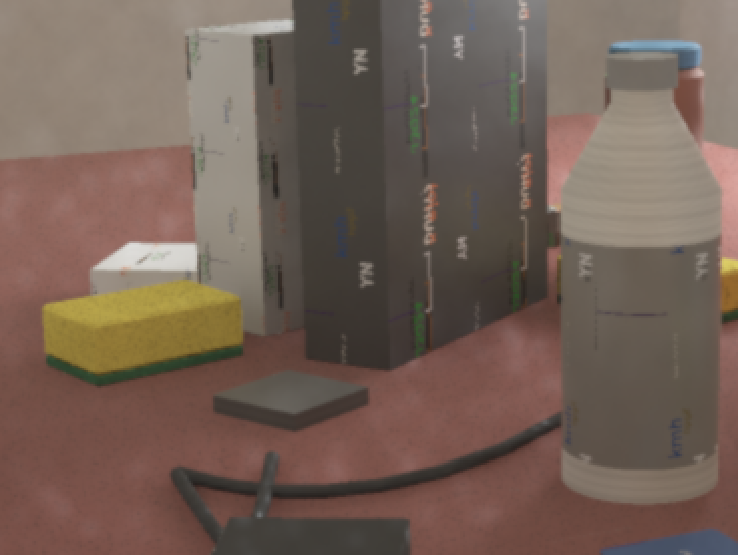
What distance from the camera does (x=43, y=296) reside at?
1.153 m

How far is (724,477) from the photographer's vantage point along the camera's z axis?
0.775m

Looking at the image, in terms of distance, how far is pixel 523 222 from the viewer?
107.2cm

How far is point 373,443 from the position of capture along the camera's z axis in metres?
0.837

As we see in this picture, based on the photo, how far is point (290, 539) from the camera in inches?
25.40

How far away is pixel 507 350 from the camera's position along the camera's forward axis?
0.990 meters

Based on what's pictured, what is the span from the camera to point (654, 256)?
28.43 inches
